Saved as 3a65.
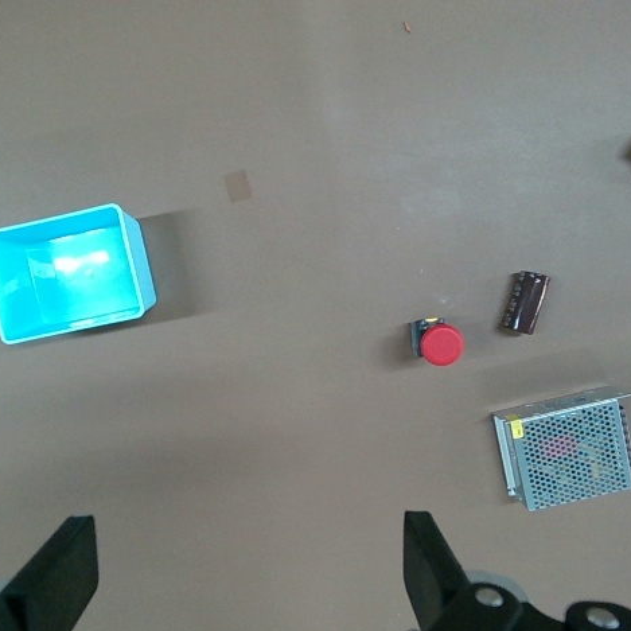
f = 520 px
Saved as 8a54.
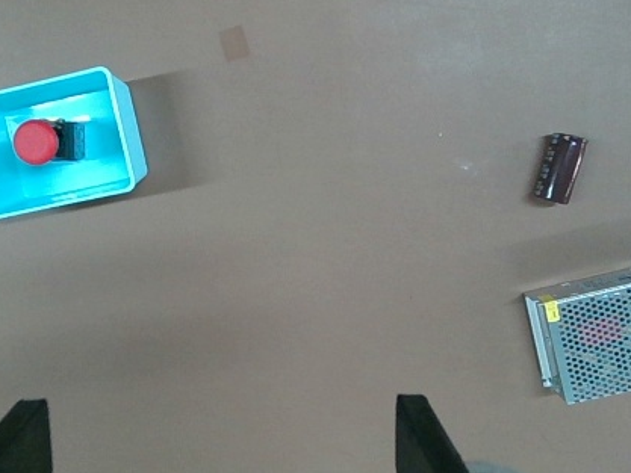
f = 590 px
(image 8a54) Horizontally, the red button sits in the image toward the left.
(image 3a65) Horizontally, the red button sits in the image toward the right.
